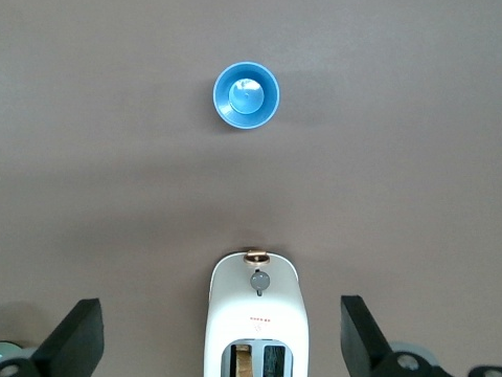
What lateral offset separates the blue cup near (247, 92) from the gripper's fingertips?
right by 1.3 cm
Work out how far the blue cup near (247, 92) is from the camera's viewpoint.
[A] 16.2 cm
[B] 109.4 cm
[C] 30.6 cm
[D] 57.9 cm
[D] 57.9 cm
